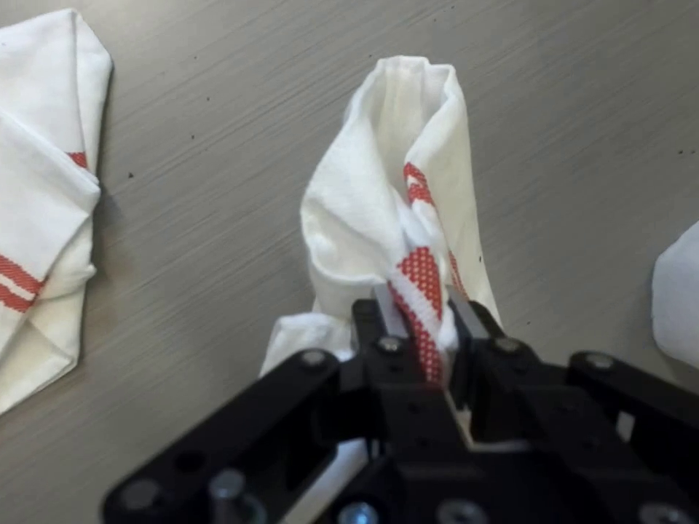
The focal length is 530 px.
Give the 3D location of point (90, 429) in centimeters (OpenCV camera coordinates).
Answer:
(-17.8, 11.5, 35.7)

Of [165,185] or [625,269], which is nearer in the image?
[165,185]

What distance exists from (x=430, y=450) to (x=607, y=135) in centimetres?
39.4

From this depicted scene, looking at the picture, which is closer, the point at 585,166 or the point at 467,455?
the point at 467,455

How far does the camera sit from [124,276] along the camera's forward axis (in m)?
0.341

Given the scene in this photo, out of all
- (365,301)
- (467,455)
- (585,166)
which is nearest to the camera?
(467,455)

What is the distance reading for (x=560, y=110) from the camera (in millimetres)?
400

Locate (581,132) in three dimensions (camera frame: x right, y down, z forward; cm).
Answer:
(17.1, -9.6, 40.8)

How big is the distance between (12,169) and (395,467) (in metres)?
0.301

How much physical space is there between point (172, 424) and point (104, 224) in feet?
0.488

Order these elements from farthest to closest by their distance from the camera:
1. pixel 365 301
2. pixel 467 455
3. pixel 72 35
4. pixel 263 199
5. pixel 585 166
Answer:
pixel 585 166 → pixel 263 199 → pixel 72 35 → pixel 365 301 → pixel 467 455

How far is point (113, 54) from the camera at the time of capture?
0.313m

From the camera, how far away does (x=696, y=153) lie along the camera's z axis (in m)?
0.439

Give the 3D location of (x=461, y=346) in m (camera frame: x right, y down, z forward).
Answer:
(0.029, 0.022, 0.143)

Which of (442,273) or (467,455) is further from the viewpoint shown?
(442,273)

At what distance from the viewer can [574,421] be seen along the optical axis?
3.86 inches

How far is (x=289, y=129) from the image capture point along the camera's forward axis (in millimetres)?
351

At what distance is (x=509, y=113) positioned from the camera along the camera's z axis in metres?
0.390

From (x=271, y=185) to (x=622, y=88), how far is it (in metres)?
0.271

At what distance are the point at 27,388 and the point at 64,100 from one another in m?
0.184

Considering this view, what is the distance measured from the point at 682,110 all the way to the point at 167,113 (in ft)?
1.253

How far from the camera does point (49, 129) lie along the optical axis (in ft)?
0.974

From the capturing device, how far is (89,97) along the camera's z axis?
0.994 feet
